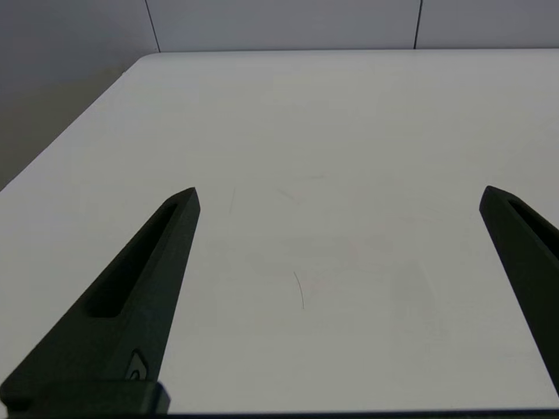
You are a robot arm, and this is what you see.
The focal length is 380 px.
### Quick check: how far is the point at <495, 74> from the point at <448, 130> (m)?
0.185 metres

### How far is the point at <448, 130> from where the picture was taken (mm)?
381 millimetres

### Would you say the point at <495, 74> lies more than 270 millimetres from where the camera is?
yes

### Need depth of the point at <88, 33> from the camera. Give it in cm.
60.2 centimetres

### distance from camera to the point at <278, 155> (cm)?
36.9 centimetres

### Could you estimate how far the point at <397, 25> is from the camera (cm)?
55.3 centimetres

